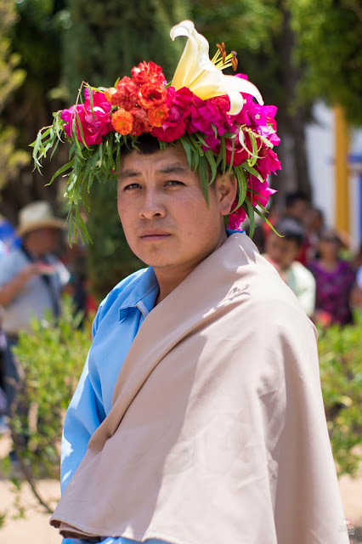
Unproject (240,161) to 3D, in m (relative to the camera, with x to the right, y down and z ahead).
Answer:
(0.16, -0.30, 3.89)

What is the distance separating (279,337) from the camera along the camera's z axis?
3397mm

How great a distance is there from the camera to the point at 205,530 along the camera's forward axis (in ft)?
10.3

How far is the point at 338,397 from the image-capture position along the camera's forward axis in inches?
308

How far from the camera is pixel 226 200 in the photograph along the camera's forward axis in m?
4.05

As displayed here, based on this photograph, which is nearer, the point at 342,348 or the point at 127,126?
the point at 127,126

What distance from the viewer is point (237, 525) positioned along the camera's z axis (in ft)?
10.3

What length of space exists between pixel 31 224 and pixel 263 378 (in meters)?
9.16

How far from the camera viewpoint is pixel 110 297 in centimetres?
447

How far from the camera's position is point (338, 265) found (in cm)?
1347

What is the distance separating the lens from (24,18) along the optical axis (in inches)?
860

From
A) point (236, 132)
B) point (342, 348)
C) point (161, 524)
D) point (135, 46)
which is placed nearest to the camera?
point (161, 524)

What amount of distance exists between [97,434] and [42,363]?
4.18 m

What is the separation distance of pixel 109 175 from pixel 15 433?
12.6 ft

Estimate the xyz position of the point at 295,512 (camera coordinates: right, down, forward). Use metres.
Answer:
(0.28, 0.58, 3.43)

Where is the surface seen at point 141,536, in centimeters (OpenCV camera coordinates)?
(-9, 60, 323)

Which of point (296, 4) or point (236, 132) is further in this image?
point (296, 4)

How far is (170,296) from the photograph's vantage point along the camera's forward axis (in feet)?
12.1

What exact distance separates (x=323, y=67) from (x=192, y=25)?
8.67 metres

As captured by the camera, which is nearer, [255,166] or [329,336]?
[255,166]

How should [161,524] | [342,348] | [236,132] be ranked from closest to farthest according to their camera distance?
[161,524] → [236,132] → [342,348]

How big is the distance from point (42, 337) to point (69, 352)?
2.30ft

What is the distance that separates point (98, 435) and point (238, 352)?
0.53 meters
